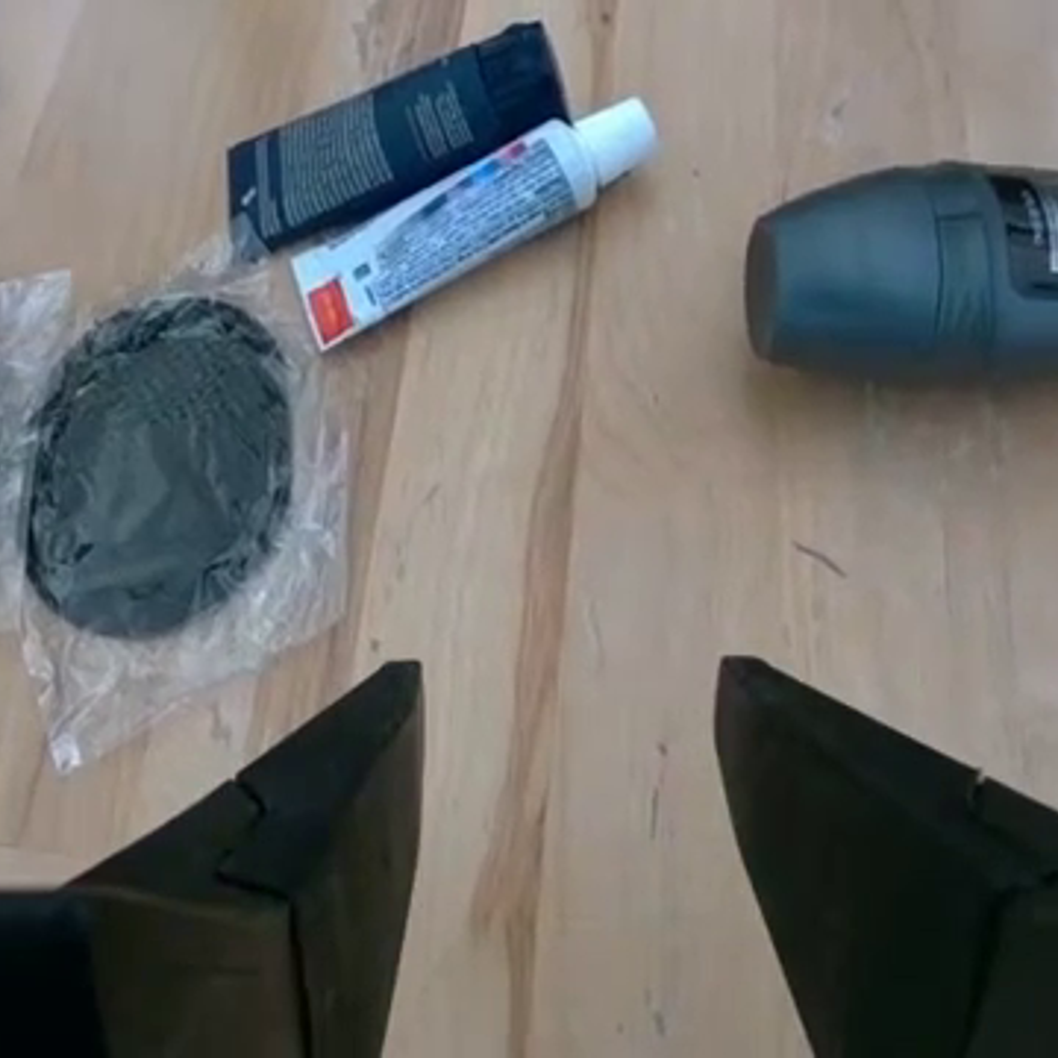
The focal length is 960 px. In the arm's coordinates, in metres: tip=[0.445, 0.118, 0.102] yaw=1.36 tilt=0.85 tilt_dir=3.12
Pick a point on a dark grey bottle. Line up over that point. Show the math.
Dark grey bottle: at (1015, 268)
Where the gripper would land: (632, 838)
Gap right in the picture: about 0.085 m
Gap up in the picture: about 0.099 m
Picture right, in the arm's axes = (cos(yaw), sin(yaw)) = (cos(1.36), sin(1.36)) = (0.209, 0.978)
Picture up, in the arm's axes = (-sin(yaw), cos(yaw)) = (-0.978, 0.209)
Move = gap right * picture right + gap up * picture up = 0.085 * (0.209, 0.978) + 0.099 * (-0.978, 0.209) = (-0.079, 0.104) m
New position = tip + move = (0.445, 0.118) + (-0.079, 0.104) = (0.366, 0.222) m
Distance to move = sqrt((-0.079)^2 + 0.104^2) = 0.131 m
Lined up before the move (within 0.02 m)? 0.131 >= 0.02, so no
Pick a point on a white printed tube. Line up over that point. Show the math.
White printed tube: at (471, 218)
Where the gripper would land: (632, 838)
Gap right in the picture: about -0.028 m
Gap up in the picture: about 0.149 m
Picture right, in the arm's axes = (cos(yaw), sin(yaw)) = (cos(1.36), sin(1.36)) = (0.209, 0.978)
Picture up, in the arm's axes = (-sin(yaw), cos(yaw)) = (-0.978, 0.209)
Move = gap right * picture right + gap up * picture up = -0.028 * (0.209, 0.978) + 0.149 * (-0.978, 0.209) = (-0.152, 0.004) m
New position = tip + move = (0.445, 0.118) + (-0.152, 0.004) = (0.293, 0.122) m
Distance to move = sqrt((-0.152)^2 + 0.004^2) = 0.152 m
Lined up before the move (within 0.02 m)? 0.152 >= 0.02, so no
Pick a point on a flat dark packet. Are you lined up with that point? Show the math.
Flat dark packet: at (389, 127)
Where the gripper would land: (632, 838)
Gap right in the picture: about -0.050 m
Gap up in the picture: about 0.181 m
Picture right, in the arm's axes = (cos(yaw), sin(yaw)) = (cos(1.36), sin(1.36)) = (0.209, 0.978)
Picture up, in the arm's axes = (-sin(yaw), cos(yaw)) = (-0.978, 0.209)
Move = gap right * picture right + gap up * picture up = -0.050 * (0.209, 0.978) + 0.181 * (-0.978, 0.209) = (-0.187, -0.011) m
New position = tip + move = (0.445, 0.118) + (-0.187, -0.011) = (0.258, 0.107) m
Distance to move = sqrt((-0.187)^2 + (-0.011)^2) = 0.187 m
Lined up (within 0.02 m)? 0.187 >= 0.02, so no
